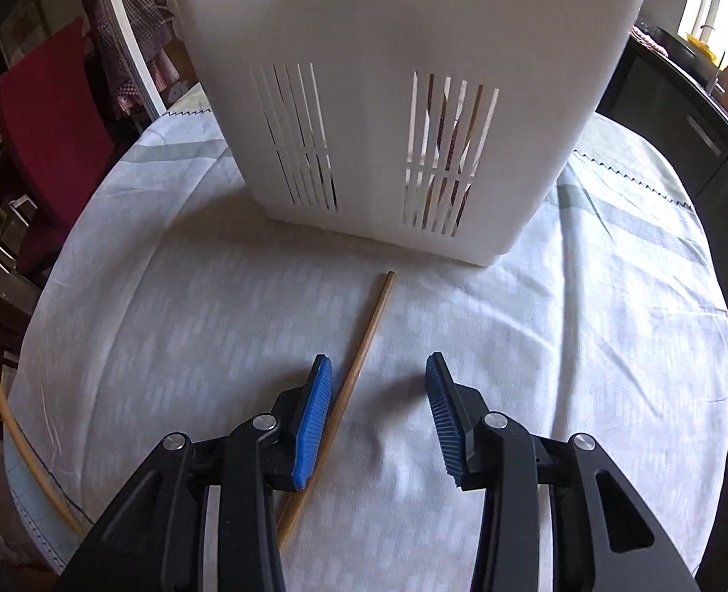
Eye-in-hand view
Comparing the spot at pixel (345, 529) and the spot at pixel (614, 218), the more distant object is the spot at pixel (614, 218).
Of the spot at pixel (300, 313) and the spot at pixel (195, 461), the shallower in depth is the spot at pixel (195, 461).
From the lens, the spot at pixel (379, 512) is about 10.2cm away.
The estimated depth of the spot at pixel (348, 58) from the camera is 6.5cm.
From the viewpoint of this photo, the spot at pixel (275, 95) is 8.3cm away.
